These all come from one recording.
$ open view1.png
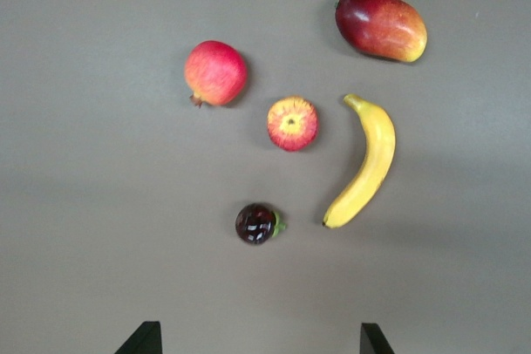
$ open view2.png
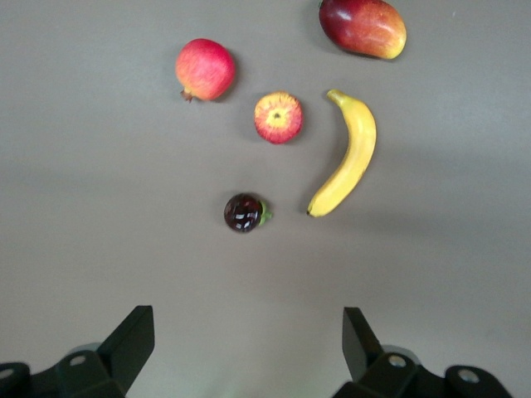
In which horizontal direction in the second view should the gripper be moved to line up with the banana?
right
